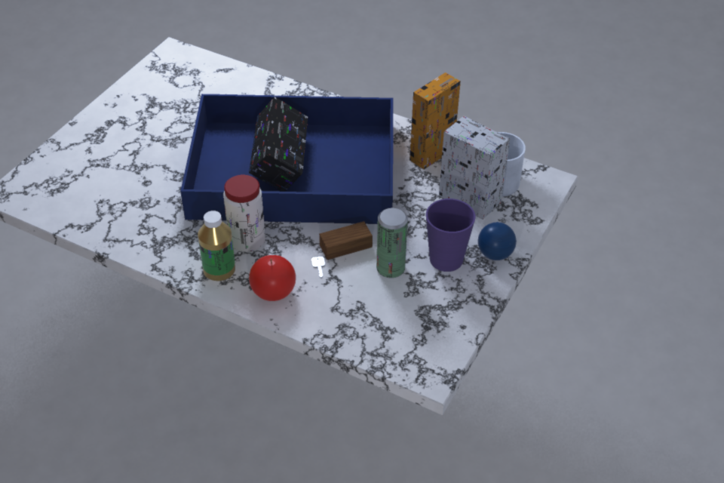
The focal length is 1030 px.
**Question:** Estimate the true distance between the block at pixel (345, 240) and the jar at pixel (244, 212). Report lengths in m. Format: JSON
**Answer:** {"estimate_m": 0.20}

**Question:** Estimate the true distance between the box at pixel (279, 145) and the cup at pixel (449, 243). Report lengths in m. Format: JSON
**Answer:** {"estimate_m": 0.41}

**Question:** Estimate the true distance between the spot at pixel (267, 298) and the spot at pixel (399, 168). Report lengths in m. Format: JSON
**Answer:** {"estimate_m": 0.45}

